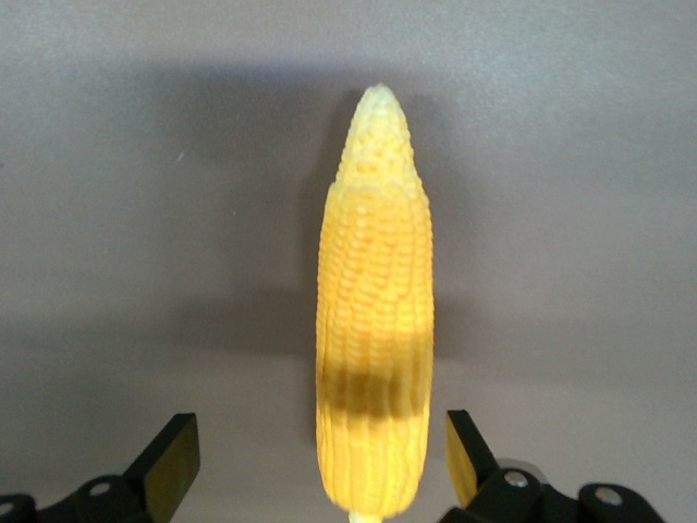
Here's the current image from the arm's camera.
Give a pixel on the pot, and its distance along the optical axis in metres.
The camera can't see the pot from here.

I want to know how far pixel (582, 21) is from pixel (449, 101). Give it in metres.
Straight line: 0.053 m.

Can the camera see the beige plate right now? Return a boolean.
false

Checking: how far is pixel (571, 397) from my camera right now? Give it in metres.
Roughly 0.210 m.

